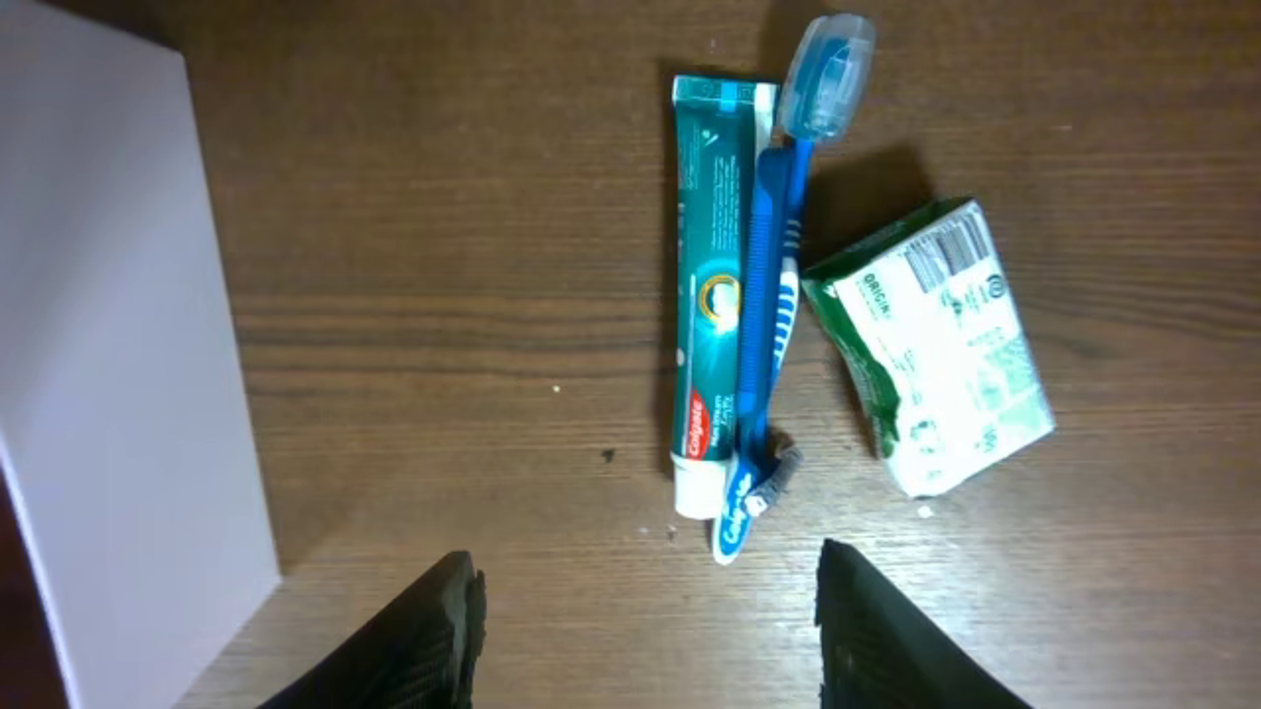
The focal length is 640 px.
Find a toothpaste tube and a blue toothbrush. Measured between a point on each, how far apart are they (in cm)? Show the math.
Toothpaste tube: at (724, 109), depth ≈ 20.4 cm
Blue toothbrush: at (820, 95), depth ≈ 19.1 cm
Difference in the image plane ≈ 2.7 cm
Depth difference = 20.4 − 19.1 = 1.3 cm
Total distance = √(difference in the image plane² + depth difference²) = √(2.7² + 1.3²) = 3.0 cm
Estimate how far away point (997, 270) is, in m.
0.197
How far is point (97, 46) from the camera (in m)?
0.168
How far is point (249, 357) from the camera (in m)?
0.226
